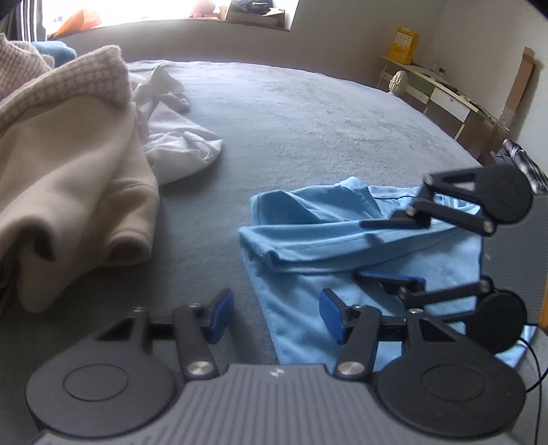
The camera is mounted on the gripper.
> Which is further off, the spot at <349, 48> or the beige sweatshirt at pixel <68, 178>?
The spot at <349, 48>
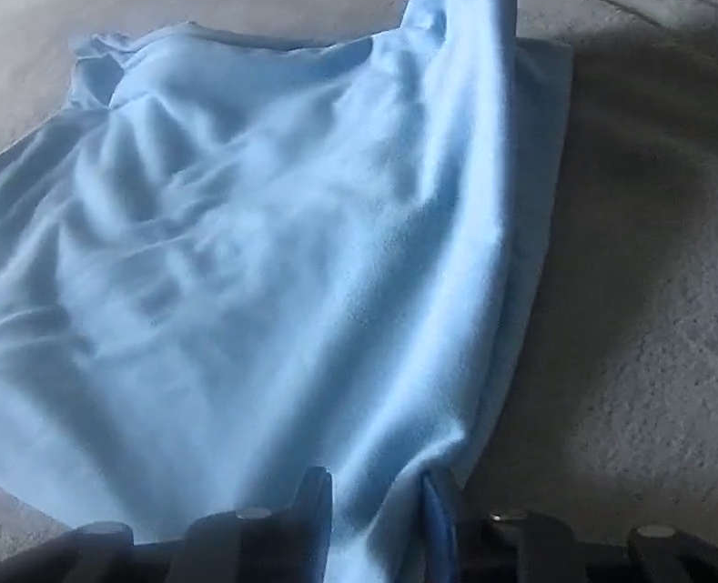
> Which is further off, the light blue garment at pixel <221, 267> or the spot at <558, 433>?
The light blue garment at pixel <221, 267>
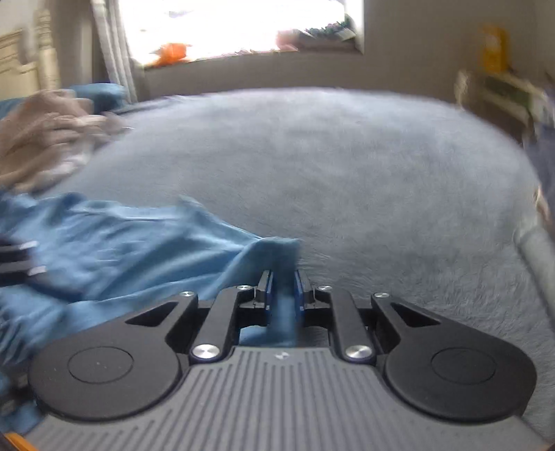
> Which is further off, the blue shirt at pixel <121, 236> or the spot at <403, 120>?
The spot at <403, 120>
